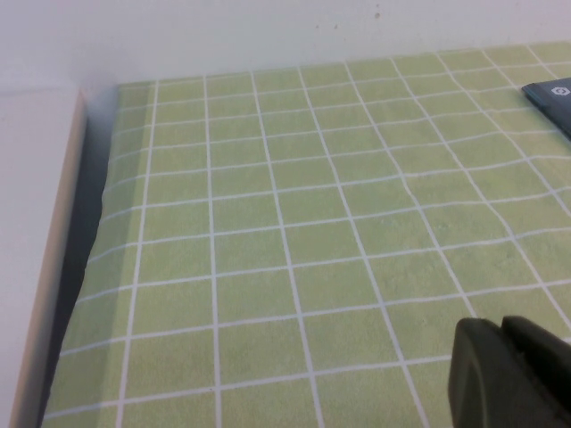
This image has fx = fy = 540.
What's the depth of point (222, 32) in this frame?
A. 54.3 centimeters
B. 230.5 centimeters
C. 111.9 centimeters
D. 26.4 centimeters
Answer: A
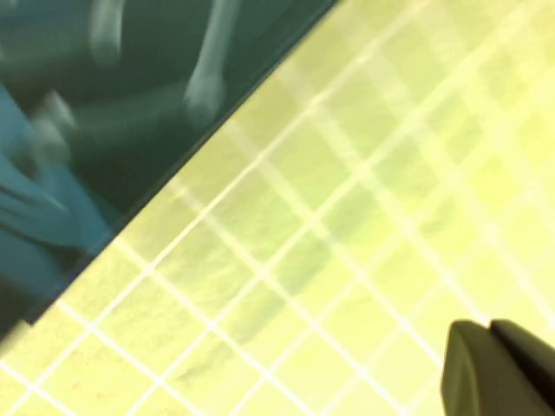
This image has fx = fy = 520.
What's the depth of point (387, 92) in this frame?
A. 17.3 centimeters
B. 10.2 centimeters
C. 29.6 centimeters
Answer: C
